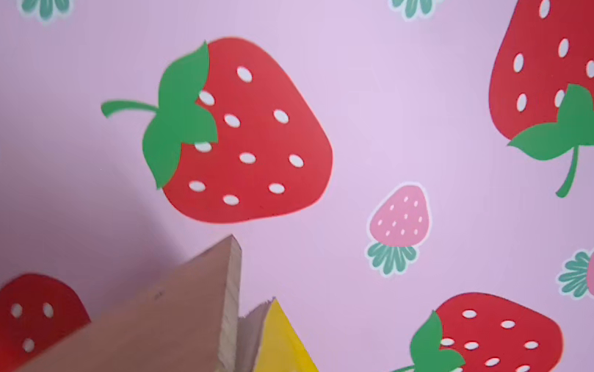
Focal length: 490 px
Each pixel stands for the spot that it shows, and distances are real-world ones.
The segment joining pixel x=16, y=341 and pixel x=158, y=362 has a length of 14.6 inches.
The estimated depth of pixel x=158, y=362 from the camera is 9.3 inches.
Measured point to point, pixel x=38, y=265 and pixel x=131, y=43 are 9.2 inches apart.
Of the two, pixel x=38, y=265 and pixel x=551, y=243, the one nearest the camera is pixel x=38, y=265.
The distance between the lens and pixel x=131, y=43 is 17.5 inches.
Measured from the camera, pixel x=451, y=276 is 22.3 inches away.
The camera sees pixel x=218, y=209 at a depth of 19.8 inches.
